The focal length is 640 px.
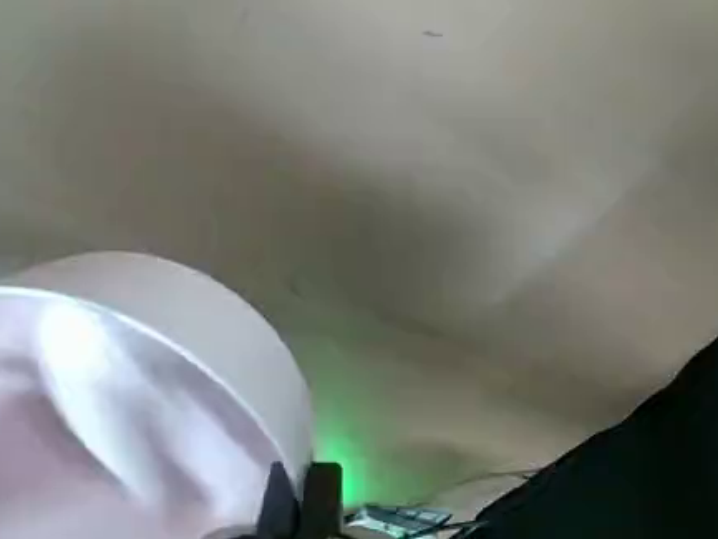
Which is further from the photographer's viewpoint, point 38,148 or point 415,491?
point 415,491

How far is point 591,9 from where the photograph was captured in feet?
1.211

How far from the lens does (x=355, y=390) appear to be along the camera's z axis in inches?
23.37

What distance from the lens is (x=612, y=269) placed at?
0.555 metres

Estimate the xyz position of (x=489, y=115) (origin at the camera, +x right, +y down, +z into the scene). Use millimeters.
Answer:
(82, -97, 406)

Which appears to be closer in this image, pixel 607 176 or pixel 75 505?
pixel 75 505

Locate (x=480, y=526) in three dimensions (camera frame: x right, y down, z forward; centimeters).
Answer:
(15.6, 33.3, 83.5)

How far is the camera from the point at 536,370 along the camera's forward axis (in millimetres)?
646

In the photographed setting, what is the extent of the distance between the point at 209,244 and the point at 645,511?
1.890ft

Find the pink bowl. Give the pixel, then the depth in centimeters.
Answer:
(85, 437), 21.0 centimeters

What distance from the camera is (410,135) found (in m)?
0.403

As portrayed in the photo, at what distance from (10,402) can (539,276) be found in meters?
0.430

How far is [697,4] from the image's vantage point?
38.4 centimetres

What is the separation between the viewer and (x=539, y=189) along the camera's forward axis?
18.27 inches

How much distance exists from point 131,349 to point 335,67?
21.8cm

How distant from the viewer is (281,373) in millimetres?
157

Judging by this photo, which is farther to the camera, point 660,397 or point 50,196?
point 660,397

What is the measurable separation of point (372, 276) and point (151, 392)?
0.294 meters
